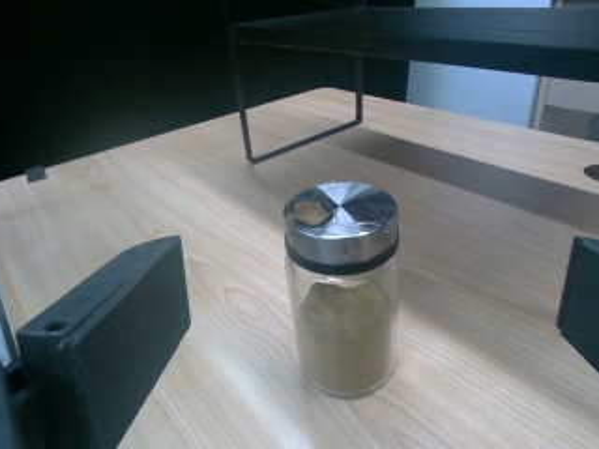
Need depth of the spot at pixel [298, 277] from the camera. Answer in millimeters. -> 243 millimeters
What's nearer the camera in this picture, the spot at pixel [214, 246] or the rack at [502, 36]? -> The rack at [502, 36]
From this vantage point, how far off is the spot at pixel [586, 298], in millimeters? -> 82 millimeters
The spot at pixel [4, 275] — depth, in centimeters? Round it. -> 47 centimeters
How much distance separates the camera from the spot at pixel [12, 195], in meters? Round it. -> 0.65 meters
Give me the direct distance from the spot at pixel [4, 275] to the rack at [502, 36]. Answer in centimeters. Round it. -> 54 centimeters
